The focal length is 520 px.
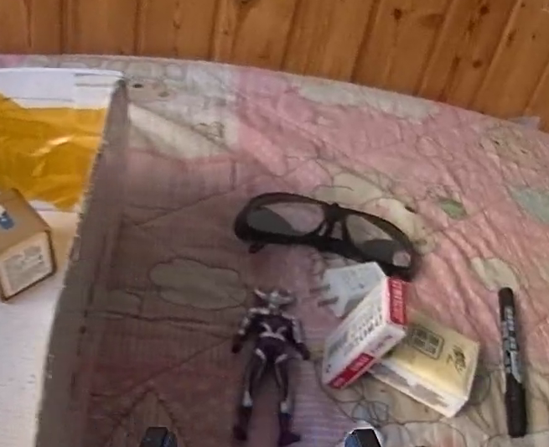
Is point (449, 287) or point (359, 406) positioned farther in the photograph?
point (449, 287)

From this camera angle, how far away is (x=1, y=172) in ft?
1.126

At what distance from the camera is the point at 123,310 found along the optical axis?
1.040 ft

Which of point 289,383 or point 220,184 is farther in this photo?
point 220,184

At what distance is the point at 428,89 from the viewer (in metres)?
0.666

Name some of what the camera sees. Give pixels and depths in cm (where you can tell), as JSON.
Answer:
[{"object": "red-and-white box", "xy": [363, 336], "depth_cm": 27.9}, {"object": "white cardboard box", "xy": [61, 340]}, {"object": "small gold box", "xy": [6, 245], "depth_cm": 28.0}, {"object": "black marker", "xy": [512, 370], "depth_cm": 33.2}, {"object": "pale yellow box", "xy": [432, 370], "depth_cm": 29.8}, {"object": "dark glasses", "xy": [327, 226]}]

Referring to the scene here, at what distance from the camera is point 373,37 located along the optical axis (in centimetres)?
61.2

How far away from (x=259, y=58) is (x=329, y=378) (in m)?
0.438

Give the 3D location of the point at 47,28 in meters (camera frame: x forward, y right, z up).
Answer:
(0.548, -0.264, 0.242)

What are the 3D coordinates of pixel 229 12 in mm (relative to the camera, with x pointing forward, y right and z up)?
(574, -50, 249)

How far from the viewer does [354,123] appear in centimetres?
56.5

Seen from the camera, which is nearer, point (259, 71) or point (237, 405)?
point (237, 405)

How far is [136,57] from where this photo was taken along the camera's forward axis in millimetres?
585

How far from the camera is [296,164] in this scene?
47.2 centimetres

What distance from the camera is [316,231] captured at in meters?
0.381

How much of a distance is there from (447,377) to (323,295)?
106 mm

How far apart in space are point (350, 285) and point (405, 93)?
0.409 meters

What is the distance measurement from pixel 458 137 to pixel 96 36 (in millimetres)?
449
